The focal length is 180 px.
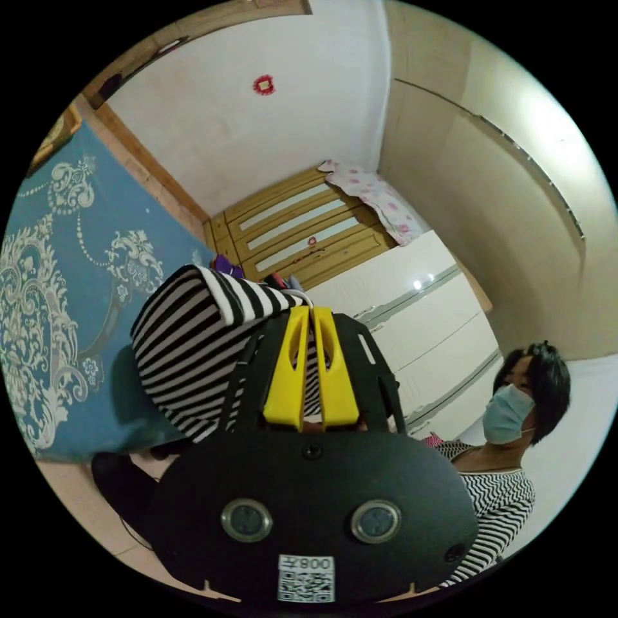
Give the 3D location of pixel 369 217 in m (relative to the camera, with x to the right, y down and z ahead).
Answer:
(0.750, -1.232, 2.036)

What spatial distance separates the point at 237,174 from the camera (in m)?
1.967

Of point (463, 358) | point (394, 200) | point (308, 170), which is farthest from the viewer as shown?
point (308, 170)

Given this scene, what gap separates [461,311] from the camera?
1598mm

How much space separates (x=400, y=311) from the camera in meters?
1.698

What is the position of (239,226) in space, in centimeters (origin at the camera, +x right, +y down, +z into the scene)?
(-100.6, -124.7, 229.3)

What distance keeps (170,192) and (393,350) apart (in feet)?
10.846

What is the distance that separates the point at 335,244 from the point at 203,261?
1494mm

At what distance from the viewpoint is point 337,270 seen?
1.940 metres

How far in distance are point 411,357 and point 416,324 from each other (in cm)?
34.0

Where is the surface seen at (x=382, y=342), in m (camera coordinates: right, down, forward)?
(0.700, 0.271, 1.669)

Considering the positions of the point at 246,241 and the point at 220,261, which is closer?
the point at 220,261

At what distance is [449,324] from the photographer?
159.9 centimetres

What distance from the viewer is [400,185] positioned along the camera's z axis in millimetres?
2598

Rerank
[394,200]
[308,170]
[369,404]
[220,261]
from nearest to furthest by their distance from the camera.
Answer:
[369,404], [220,261], [394,200], [308,170]

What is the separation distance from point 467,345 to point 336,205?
2327 millimetres

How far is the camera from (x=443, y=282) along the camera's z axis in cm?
168.3

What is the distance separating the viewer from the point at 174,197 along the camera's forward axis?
1725mm

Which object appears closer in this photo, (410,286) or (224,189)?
(410,286)

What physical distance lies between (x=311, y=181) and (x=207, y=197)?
5.139ft

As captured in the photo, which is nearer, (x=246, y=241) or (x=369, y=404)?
(x=369, y=404)

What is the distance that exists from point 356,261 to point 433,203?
1.900m

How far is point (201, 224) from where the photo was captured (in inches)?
92.91
